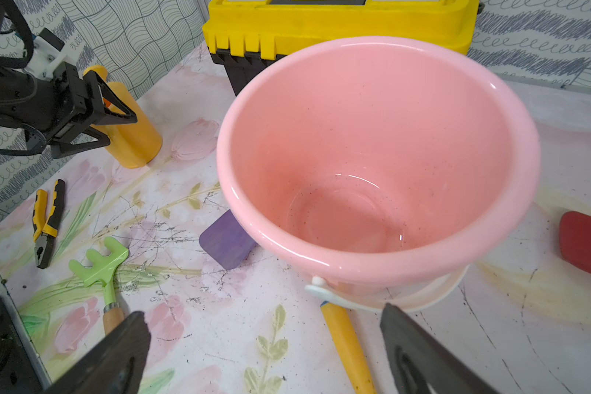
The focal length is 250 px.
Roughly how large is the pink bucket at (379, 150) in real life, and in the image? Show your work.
True size ≈ 21.2 cm
Edge pixels: (279, 60), (477, 259)
Size in pixels = √((477 − 279)² + (259 − 60)²) = 281 px
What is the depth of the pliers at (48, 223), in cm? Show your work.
True size ≈ 4.8 cm
Edge pixels: (32, 221), (58, 225)
Size in pixels = √((58 − 32)² + (225 − 221)²) = 26 px
Depth = focal length × true size / size in pixels = 250 × 4.8 / 26 = 46.2 cm
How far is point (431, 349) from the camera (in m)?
0.07
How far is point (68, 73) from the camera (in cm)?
29.3
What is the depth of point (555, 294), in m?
0.25
